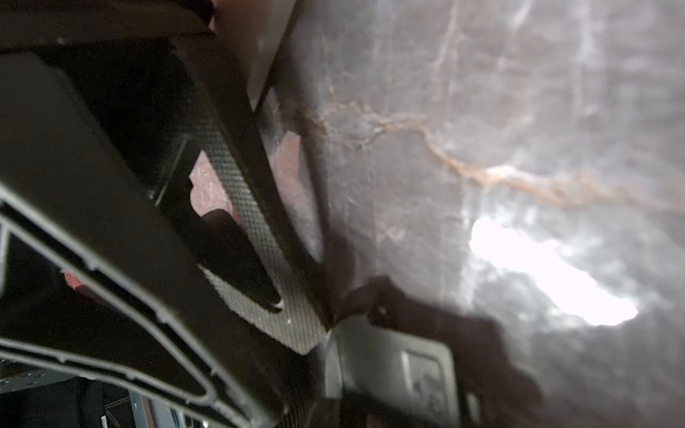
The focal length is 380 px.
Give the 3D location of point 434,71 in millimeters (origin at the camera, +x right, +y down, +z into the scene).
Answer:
(17, -24, 68)

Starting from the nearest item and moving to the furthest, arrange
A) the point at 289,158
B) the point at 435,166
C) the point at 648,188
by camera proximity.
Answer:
the point at 648,188 < the point at 435,166 < the point at 289,158

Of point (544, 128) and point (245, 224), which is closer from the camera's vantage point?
point (544, 128)

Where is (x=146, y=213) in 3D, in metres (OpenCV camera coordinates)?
(-0.037, 0.000, 0.073)

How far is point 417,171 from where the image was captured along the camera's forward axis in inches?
2.98

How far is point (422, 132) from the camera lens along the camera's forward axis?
7.3cm

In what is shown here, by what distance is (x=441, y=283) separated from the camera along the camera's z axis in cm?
7.6

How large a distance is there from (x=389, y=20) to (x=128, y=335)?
0.292 feet

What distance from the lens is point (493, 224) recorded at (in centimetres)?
6.4

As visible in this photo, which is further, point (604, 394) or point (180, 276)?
point (180, 276)

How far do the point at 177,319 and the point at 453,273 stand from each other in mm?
52

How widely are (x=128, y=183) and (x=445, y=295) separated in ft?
0.209

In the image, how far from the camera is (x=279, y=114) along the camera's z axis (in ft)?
0.390

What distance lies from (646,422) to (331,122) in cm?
7.8

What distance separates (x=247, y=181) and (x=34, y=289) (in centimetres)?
5.4

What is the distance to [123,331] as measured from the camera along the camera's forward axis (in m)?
0.093

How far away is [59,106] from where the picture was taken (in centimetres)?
6.6

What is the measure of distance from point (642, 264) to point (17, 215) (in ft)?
0.298

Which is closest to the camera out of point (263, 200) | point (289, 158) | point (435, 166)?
point (435, 166)

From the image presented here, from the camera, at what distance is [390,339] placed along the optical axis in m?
0.083

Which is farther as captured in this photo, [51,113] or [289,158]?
[289,158]

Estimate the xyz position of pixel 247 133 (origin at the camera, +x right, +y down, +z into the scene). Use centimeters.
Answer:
(-2.5, -2.0, 10.1)

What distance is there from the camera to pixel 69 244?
6.2cm
